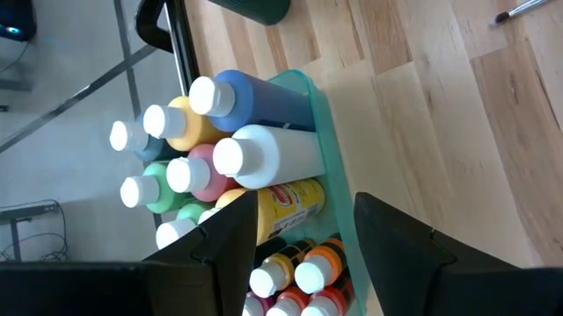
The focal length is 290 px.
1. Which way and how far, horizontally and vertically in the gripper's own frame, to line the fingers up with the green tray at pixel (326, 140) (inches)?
You'd move 1.3 inches to the right and 1.0 inches down.
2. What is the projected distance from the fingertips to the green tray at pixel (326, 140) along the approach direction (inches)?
About 7.1 inches along the axis.
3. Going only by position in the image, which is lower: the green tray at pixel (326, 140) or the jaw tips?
In the image, the jaw tips appear lower than the green tray at pixel (326, 140).
